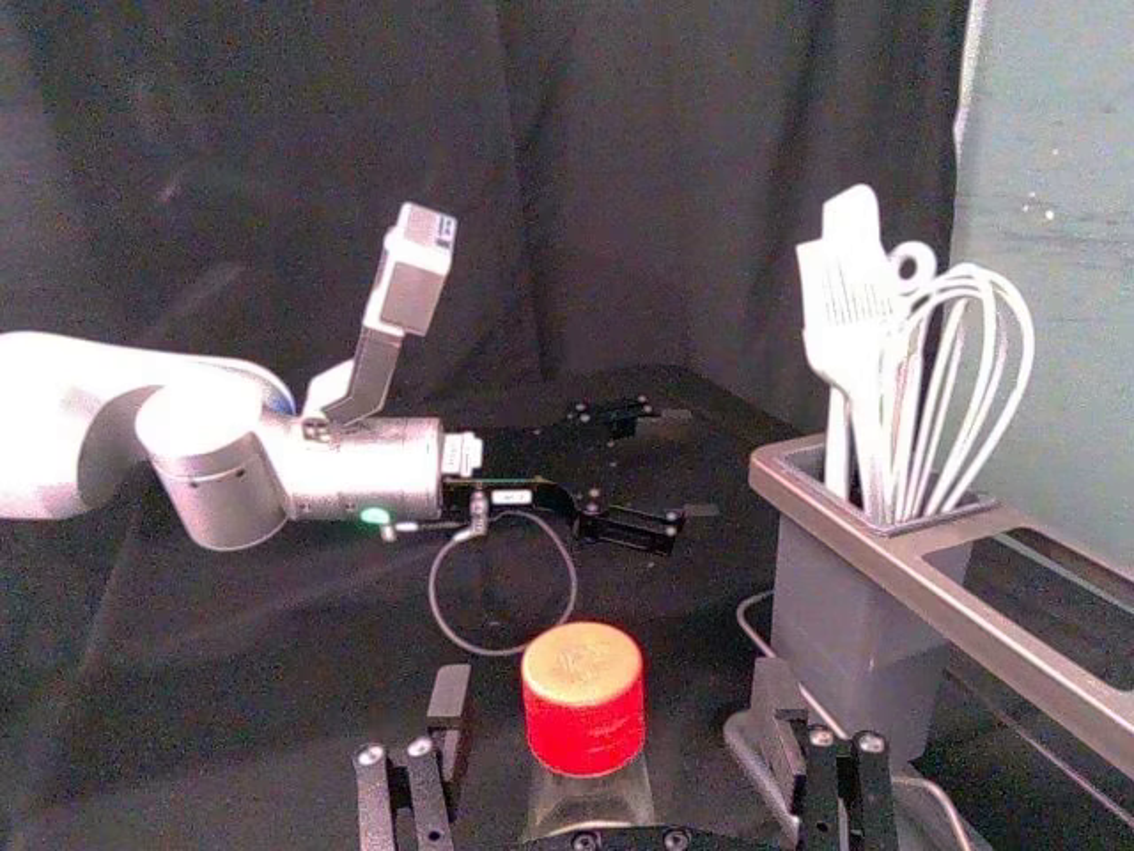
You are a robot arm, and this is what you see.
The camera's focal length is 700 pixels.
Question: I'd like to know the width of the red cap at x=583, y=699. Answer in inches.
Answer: 1.1 inches

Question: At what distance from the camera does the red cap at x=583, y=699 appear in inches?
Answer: 6.1 inches

